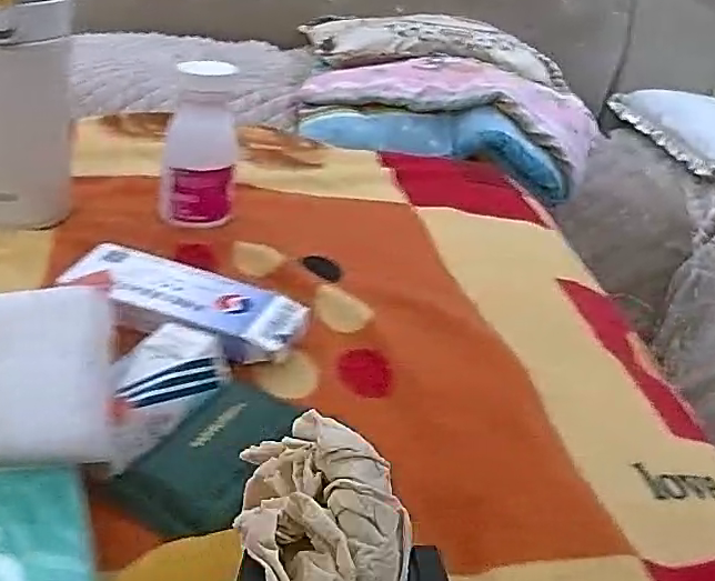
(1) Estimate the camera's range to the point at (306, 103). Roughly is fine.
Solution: approx. 1099 millimetres
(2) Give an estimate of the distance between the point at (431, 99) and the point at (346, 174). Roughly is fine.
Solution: approx. 541 millimetres
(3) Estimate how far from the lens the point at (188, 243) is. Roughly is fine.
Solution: approx. 421 millimetres
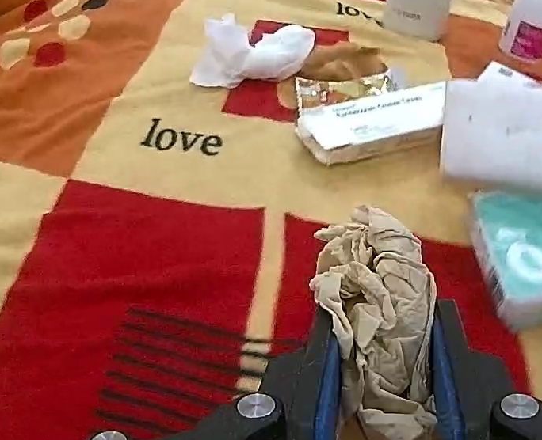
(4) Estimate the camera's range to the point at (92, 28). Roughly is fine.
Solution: approx. 399 millimetres
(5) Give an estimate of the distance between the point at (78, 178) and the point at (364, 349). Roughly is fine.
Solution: approx. 231 millimetres
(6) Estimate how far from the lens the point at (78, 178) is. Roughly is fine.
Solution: approx. 281 millimetres
